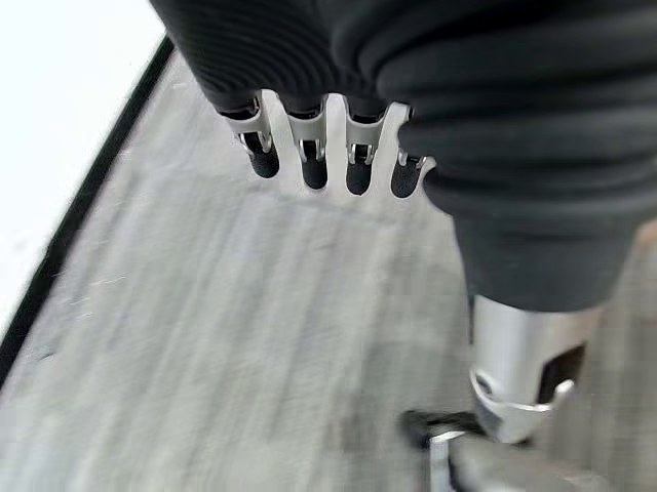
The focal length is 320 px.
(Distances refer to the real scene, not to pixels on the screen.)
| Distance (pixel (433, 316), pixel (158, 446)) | 54.5 cm. |
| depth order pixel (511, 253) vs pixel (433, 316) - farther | Pixel (433, 316). |
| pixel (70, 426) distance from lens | 61.3 cm. |
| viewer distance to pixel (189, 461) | 56.0 cm. |
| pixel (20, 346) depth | 66.1 cm. |
